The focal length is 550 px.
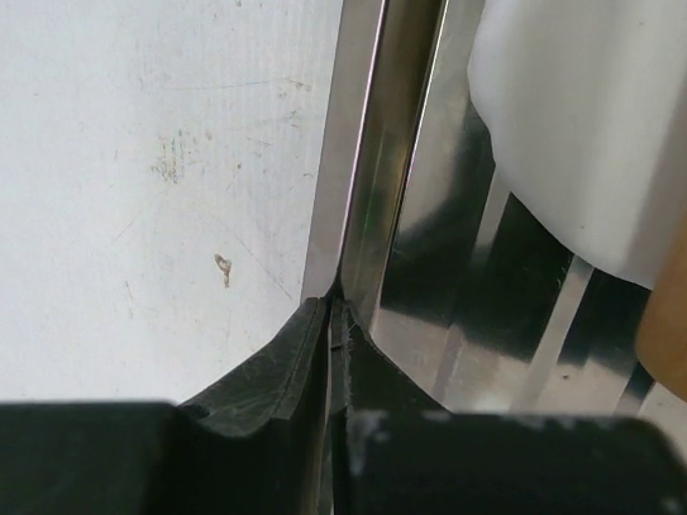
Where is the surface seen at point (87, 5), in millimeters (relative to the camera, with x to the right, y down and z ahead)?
(-80, -79, 170)

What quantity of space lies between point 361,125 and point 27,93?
0.140 metres

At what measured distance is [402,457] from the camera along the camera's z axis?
0.102 ft

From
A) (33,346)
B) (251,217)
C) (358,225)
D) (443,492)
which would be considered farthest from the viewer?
(33,346)

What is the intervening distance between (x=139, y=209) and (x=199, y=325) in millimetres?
46

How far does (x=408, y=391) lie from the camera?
8.5cm

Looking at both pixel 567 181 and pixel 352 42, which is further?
pixel 352 42

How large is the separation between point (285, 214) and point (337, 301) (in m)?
0.031

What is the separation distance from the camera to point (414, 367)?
154 millimetres

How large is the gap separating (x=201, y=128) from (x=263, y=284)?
5.1 cm

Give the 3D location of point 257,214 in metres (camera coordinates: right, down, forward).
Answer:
(-0.026, -0.013, 0.166)

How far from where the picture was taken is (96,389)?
0.248 metres

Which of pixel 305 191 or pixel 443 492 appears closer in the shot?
pixel 443 492

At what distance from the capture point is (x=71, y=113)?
0.191m

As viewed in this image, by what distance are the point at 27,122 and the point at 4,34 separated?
0.031 m

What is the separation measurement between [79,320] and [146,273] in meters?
0.056

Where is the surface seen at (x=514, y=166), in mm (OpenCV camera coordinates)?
(33, -18, 105)

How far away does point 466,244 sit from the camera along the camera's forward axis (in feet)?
0.437

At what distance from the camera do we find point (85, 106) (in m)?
0.187

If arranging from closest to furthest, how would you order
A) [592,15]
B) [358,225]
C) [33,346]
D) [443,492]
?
1. [443,492]
2. [592,15]
3. [358,225]
4. [33,346]

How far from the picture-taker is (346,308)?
134 millimetres

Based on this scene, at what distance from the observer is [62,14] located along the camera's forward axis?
6.96 inches

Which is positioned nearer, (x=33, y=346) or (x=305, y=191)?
(x=305, y=191)
